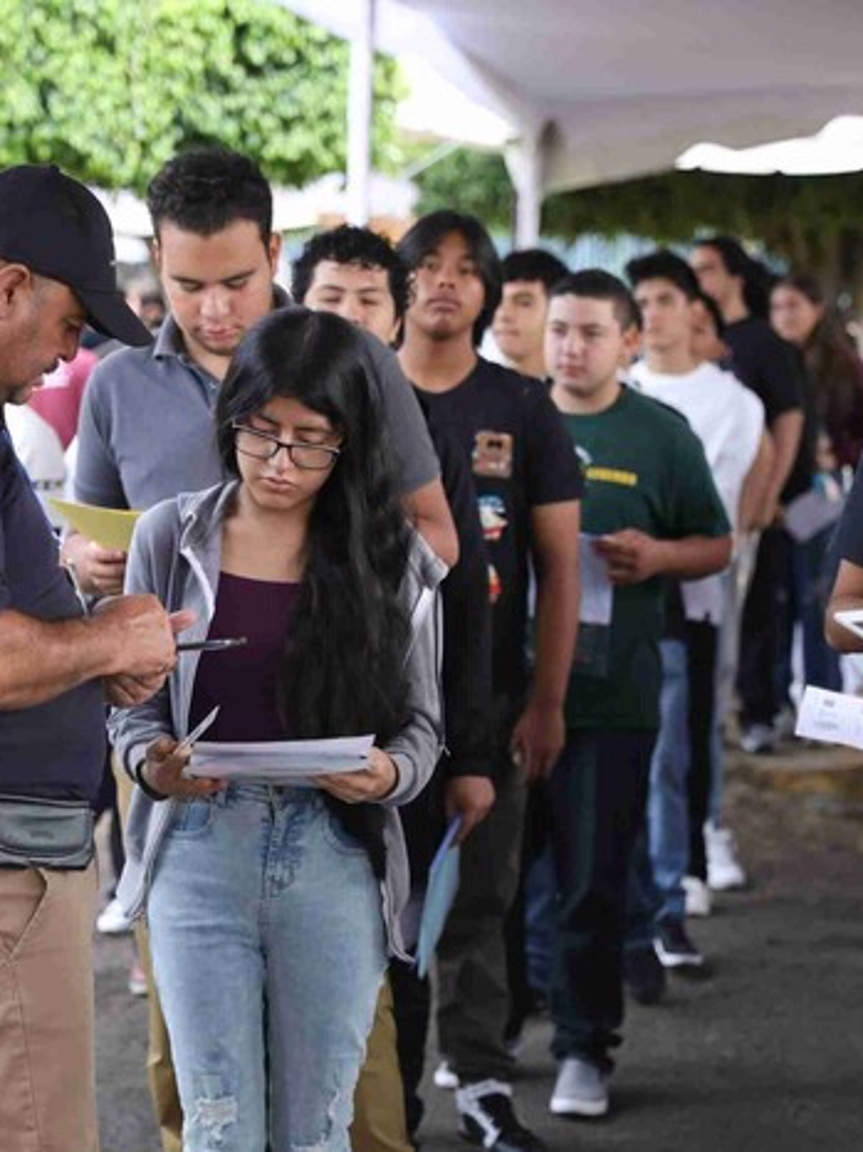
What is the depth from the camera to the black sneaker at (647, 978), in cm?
657.0
